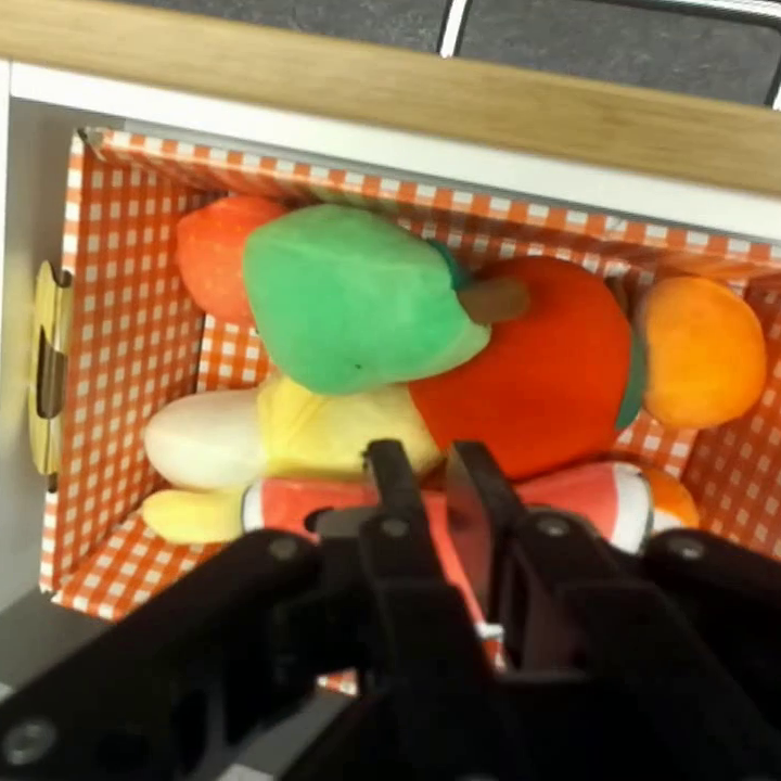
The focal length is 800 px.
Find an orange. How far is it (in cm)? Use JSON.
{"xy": [702, 353], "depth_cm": 27.6}
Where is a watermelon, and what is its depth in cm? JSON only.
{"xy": [306, 497], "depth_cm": 28.1}
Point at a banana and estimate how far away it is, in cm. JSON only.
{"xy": [338, 427], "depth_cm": 29.6}
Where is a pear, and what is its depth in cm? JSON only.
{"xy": [355, 298], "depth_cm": 24.5}
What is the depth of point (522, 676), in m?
0.097
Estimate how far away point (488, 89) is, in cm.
19.9
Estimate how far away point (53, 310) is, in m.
0.272
